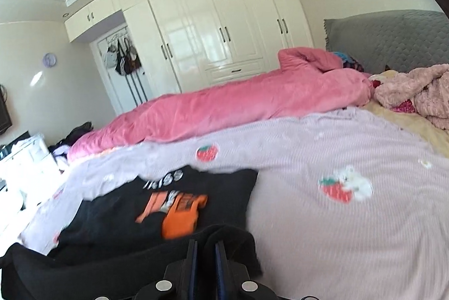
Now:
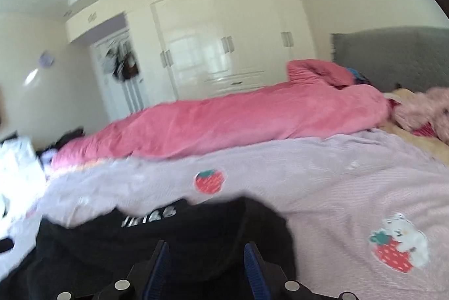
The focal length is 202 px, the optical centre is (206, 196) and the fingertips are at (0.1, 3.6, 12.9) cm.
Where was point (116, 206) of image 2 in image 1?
[138, 175]
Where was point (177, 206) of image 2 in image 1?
[183, 170]
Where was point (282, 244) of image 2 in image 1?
[251, 190]
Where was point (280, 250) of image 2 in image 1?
[249, 193]
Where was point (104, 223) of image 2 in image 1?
[131, 186]
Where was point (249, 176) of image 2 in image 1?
[236, 147]
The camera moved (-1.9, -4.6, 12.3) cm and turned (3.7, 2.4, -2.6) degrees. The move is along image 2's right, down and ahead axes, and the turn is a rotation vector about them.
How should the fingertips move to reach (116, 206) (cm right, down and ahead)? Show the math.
Match in image 1: (138, 175)
Lens distortion: too large to triangulate
Estimated depth: about 33.9 cm
Right of the camera: about -16.2 cm
Down from the camera: about 1.8 cm
From the fingertips = (right, down, depth) - fingertips = (-16.2, 1.8, 33.9) - (0.1, 3.6, 12.9) = (-16.3, -1.8, 21.0) cm
Between the fingers? no
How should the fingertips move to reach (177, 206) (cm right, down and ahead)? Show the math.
Match in image 1: (183, 170)
Lens distortion: small
Corrected for the turn = (183, 170) rotated by (-3.7, -2.4, 2.6) degrees = (175, 182)
Shift in y = 182 - 206 = -24 px
Pixels from centre = 182 - 196 = -14 px
Depth = (focal length * move down - pixels from centre * move ahead) / shift = (202 * (-4.6) - (-14) * 12.3) / (-24) = (-929.2 - (-172.2)) / (-24) = -757 / (-24) = 31.5 cm
Right of the camera = (x - centre x) * depth / focal length = (177 - 206) * 31.5 / 202 = -4.5 cm
Down from the camera = (y - centre y) * depth / focal length = (206 - 196) * 31.5 / 202 = 1.6 cm
From the fingertips = (right, down, depth) - fingertips = (-4.5, 1.6, 31.5) - (0.1, 3.6, 12.9) = (-4.6, -2.0, 18.6) cm
Between the fingers? no
